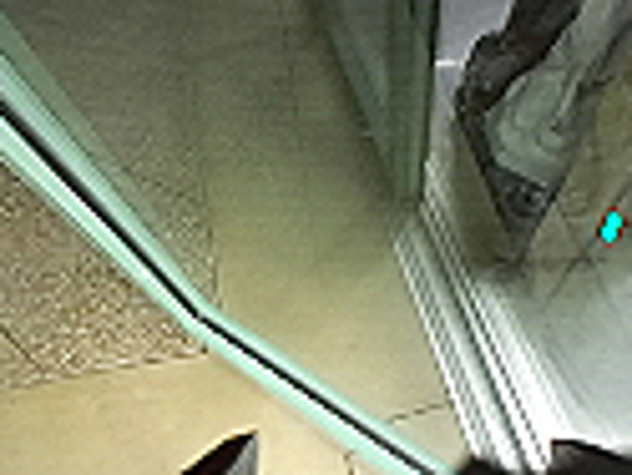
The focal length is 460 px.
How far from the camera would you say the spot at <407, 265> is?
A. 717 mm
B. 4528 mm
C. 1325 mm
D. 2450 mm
C
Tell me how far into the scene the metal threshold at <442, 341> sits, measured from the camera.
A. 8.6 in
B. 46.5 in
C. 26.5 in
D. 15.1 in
B
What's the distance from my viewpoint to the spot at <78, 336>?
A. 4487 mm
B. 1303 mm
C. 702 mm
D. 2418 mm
B
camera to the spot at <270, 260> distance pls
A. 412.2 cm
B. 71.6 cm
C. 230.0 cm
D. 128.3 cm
D
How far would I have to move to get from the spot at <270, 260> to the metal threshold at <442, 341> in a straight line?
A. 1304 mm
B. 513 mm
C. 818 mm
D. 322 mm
B
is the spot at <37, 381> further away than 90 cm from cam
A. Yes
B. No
A
